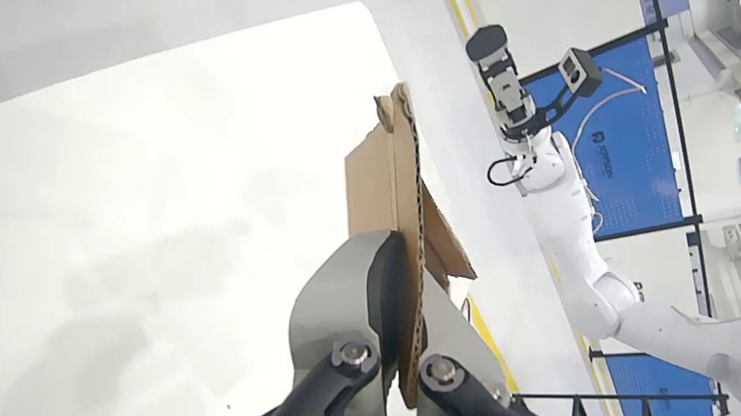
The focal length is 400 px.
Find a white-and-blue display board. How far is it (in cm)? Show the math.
Location: (623, 154)
Opposite edges: (596, 55), (632, 230)
Span in the image = sqrt((632 - 596)^2 + (230 - 55)^2) = 179 px
True span: about 140.0 cm
Depth = focal length * true span / span in the image = 400 * 140.0 / 179 = 312.8 cm
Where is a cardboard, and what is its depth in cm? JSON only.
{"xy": [387, 196], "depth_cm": 13.8}
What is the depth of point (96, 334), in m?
0.29
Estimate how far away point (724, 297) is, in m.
4.21
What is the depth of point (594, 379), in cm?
400.0
